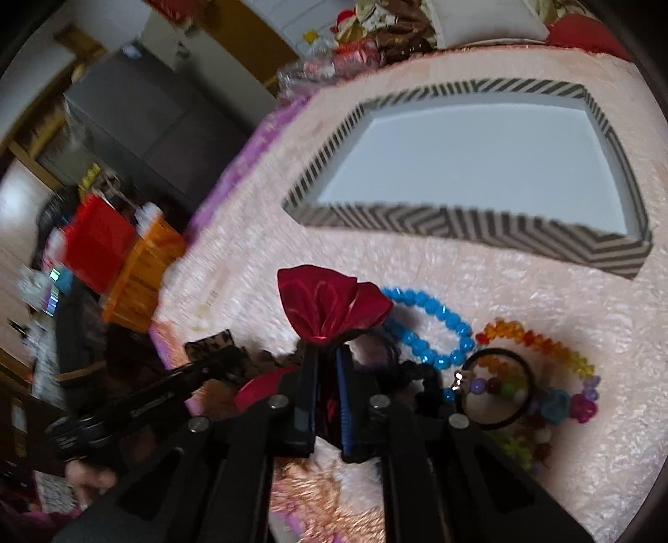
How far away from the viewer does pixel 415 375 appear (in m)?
0.134

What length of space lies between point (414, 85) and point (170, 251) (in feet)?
2.067

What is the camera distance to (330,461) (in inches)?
5.49

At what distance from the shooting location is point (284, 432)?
0.071 metres

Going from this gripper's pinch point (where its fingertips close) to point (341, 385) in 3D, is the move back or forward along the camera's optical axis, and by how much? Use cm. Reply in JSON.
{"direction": "back", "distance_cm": 3.8}

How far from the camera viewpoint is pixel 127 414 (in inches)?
3.83

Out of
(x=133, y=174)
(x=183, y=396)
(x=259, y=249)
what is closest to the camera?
(x=183, y=396)

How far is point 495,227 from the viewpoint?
0.410 ft

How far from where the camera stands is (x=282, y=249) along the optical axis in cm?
29.2

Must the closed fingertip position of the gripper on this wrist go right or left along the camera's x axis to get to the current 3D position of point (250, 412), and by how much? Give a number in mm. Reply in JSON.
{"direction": "left", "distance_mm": 25}

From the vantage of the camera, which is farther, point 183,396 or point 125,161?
point 125,161

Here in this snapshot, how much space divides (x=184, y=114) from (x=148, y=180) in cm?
41.3

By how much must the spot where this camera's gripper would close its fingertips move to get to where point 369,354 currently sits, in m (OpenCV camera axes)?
(0.030, 0.010, 0.036)

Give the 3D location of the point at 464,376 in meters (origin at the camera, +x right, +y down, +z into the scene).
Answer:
(0.075, 0.048, 0.114)

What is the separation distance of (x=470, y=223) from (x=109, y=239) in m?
0.656

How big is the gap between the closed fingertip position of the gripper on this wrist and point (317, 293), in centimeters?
3.3

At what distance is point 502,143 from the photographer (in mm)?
169

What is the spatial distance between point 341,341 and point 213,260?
13.93 inches

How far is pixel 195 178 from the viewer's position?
1160mm

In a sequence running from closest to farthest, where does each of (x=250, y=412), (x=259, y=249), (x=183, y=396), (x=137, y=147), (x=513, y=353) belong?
(x=250, y=412) < (x=513, y=353) < (x=183, y=396) < (x=259, y=249) < (x=137, y=147)

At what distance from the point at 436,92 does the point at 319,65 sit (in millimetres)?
776

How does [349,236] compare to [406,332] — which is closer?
[406,332]

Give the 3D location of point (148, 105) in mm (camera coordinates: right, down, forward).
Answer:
(-907, -938, 847)

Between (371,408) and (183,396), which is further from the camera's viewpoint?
(183,396)

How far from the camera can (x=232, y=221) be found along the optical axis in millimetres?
445

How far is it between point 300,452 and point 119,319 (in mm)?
623

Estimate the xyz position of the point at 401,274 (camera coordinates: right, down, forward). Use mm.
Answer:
(58, -8, 181)
